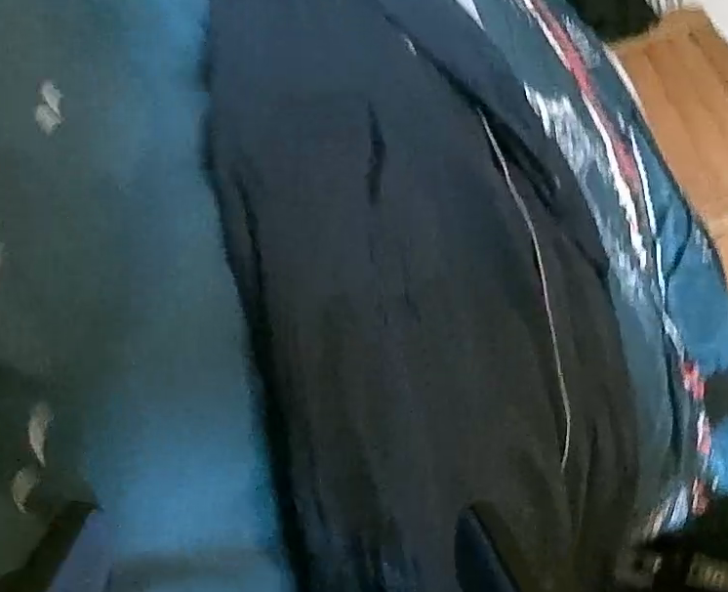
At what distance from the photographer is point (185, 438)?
112 mm

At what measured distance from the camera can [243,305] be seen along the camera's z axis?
13.5 centimetres

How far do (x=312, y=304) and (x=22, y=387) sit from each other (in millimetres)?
78

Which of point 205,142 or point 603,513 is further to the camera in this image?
point 603,513

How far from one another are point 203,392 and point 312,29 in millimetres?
151

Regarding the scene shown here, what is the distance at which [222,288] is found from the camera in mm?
132

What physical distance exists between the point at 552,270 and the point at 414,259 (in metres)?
0.17

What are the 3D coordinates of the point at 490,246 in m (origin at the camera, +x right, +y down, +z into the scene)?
(0.057, -0.023, 0.266)

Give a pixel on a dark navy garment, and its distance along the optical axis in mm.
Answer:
(412, 294), 196 mm

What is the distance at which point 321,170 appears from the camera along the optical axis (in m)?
0.18

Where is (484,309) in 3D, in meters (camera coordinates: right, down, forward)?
(0.049, 0.005, 0.241)

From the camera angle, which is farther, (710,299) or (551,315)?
(710,299)

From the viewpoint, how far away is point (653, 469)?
1.433ft

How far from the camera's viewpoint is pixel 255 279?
139mm

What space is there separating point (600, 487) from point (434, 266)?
213 millimetres

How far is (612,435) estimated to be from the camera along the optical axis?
0.36 meters

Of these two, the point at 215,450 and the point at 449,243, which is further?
the point at 449,243

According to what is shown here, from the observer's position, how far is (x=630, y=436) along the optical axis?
1.276 feet
